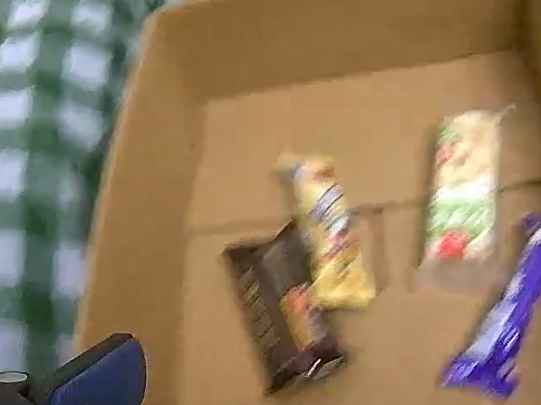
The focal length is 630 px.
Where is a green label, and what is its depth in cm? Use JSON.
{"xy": [461, 199], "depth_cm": 36.8}
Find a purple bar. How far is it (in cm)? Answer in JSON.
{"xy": [516, 304], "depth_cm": 32.4}
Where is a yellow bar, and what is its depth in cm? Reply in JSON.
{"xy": [326, 240], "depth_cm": 37.4}
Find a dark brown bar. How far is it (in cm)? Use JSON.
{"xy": [282, 309], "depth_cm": 36.2}
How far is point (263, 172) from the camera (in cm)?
44.5
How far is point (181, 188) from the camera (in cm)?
42.7
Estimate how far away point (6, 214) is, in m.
0.33
